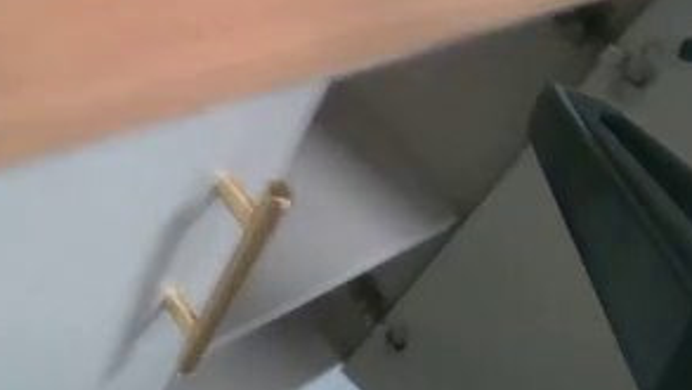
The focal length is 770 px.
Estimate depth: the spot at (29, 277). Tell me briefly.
Relative to the camera, the spot at (29, 277) sits at a depth of 9.4 inches.
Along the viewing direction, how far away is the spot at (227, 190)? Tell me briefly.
Looking through the camera, the spot at (227, 190) is about 11.5 inches away.
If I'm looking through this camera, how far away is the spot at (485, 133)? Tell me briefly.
The spot at (485, 133) appears at a camera distance of 29.6 inches.
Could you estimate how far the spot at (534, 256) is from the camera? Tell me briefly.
The camera is separated from the spot at (534, 256) by 30.0 inches.
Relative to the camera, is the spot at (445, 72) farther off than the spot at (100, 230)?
yep
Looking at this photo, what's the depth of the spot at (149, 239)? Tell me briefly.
The depth of the spot at (149, 239) is 11.1 inches.
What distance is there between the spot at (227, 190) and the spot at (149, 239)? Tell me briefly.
The estimated distance from the spot at (149, 239) to the spot at (227, 190) is 1.4 inches.
